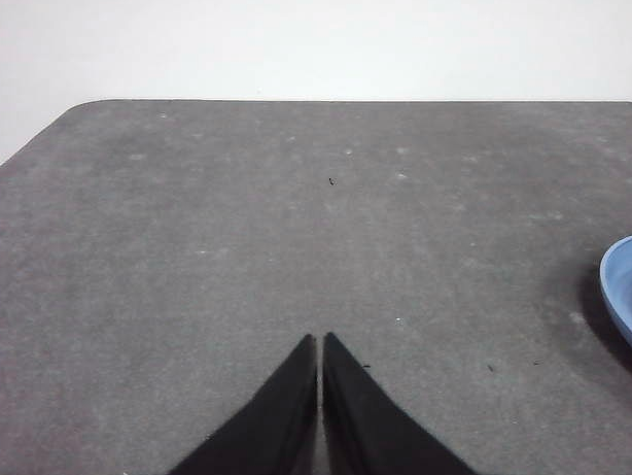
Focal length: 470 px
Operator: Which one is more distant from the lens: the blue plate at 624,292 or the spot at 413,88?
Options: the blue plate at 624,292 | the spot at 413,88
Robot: the spot at 413,88
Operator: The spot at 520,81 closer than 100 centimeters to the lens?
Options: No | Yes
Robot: Yes
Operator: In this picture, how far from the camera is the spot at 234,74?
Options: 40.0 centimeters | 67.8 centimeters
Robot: 67.8 centimeters
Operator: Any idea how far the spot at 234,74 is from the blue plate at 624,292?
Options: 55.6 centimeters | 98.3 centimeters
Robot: 55.6 centimeters
